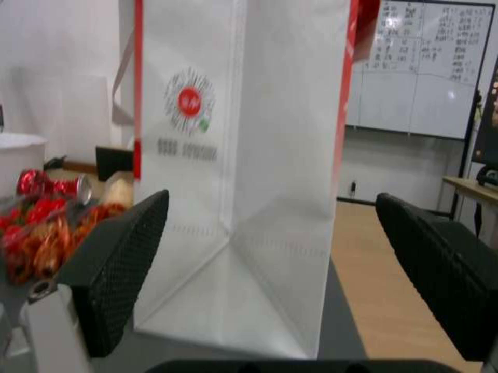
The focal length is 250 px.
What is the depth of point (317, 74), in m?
0.209
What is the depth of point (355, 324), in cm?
29.2
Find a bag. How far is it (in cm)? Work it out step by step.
Position in the image: (233, 182)
Endpoints: (142, 173), (332, 179)
Apparent size = √((332 − 142)² + (179 − 173)²) = 190 px
Actual size ≈ 17.6 cm
Depth = focal length × actual size ÷ apparent size = 250 × 17.6 ÷ 190 = 23.2 cm
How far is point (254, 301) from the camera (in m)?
0.249
